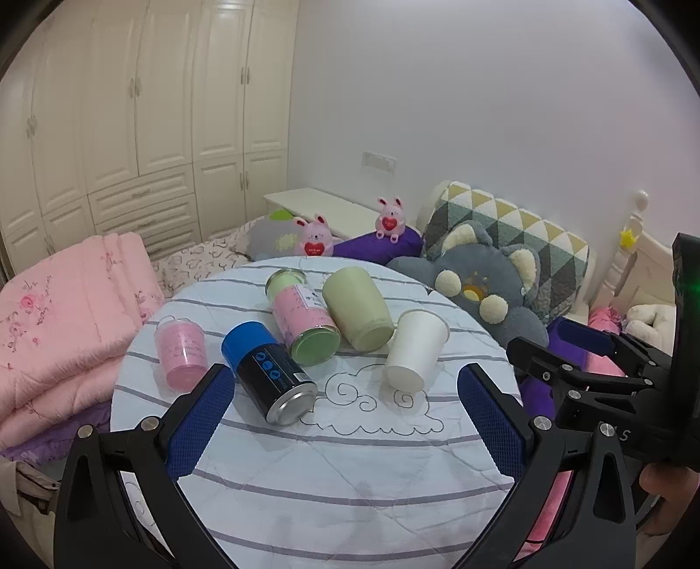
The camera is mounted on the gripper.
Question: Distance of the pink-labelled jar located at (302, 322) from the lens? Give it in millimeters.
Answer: 308 millimeters.

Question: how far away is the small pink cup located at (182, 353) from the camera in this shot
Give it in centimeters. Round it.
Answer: 25 centimeters.

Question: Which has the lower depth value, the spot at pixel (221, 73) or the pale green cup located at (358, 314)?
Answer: The pale green cup located at (358, 314).

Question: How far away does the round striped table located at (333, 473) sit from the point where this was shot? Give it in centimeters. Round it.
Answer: 22 centimeters.

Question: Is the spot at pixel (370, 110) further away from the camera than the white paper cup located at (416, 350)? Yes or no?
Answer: Yes.

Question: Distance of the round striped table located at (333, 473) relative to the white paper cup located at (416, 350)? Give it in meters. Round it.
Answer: 0.16 meters.

